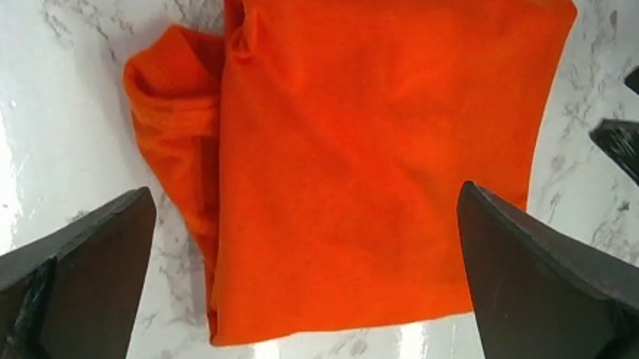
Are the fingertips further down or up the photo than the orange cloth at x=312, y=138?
Down.
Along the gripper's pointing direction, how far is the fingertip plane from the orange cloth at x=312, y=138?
4 inches.
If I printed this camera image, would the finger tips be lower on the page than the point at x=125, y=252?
No.
